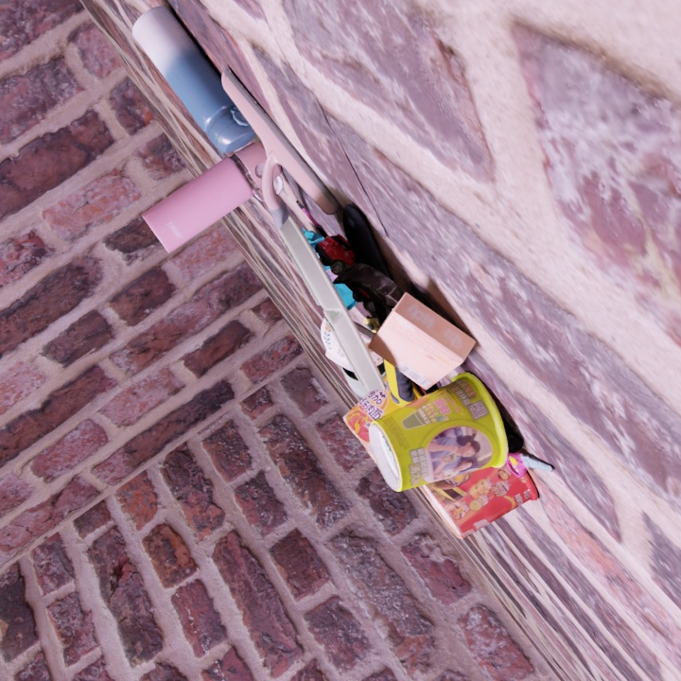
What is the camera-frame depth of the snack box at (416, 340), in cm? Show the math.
Opposite edges: (386, 318), (457, 368)
True size parallel to the image plane ≈ 9.0 cm
Apparent size = √((457 - 386)² + (368 - 318)²) = 87 px
Focal length ≈ 870 px
Distance = focal length × true size / apparent size = 870 × 9.0 / 87 = 90.0 cm
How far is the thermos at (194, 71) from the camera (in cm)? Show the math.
Opposite edges: (144, 12), (243, 147)
True size parallel to the image plane ≈ 22.9 cm
Apparent size = √((243 - 144)² + (147 - 12)²) = 167 px
Distance = focal length × true size / apparent size = 870 × 22.9 / 167 = 119.3 cm
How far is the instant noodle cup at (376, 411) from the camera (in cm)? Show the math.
Opposite edges: (399, 373), (353, 434)
True size parallel to the image plane ≈ 11.2 cm
Apparent size = √((399 - 353)² + (434 - 373)²) = 76 px
Distance = focal length × true size / apparent size = 870 × 11.2 / 76 = 128.2 cm
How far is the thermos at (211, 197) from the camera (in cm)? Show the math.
Opposite edges: (152, 231), (265, 155)
True size parallel to the image plane ≈ 19.2 cm
Apparent size = √((265 - 152)² + (231 - 155)²) = 136 px
Distance = focal length × true size / apparent size = 870 × 19.2 / 136 = 122.8 cm
